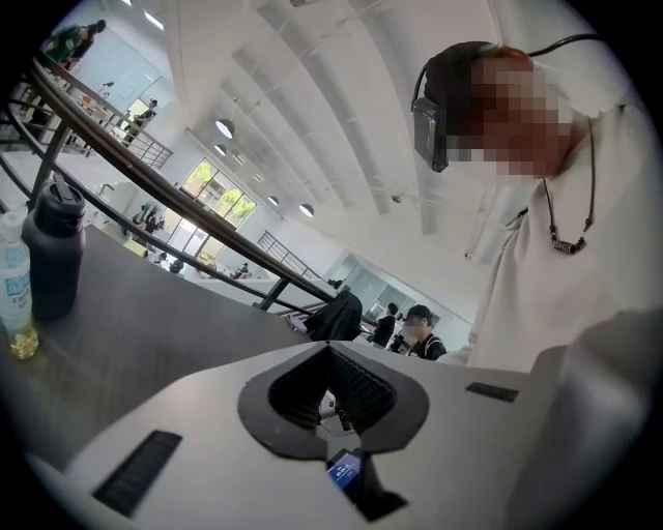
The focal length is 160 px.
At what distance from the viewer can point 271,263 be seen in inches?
28.90

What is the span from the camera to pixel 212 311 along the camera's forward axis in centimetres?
46.5

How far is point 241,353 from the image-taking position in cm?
41.8

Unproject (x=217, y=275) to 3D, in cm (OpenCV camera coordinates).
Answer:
(-51.8, 5.0, 61.3)

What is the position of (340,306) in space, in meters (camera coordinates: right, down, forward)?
(0.060, 0.300, 1.085)

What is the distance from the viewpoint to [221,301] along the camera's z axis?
547 mm

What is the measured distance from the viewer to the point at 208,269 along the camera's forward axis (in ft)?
1.895

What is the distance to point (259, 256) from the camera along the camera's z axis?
26.58 inches

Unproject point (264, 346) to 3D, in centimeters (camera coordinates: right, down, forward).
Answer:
(-25.6, 31.2, 53.1)

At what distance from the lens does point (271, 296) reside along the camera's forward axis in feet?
2.814

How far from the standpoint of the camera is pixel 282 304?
91.5 centimetres

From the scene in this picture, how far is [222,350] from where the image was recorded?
1.207 ft
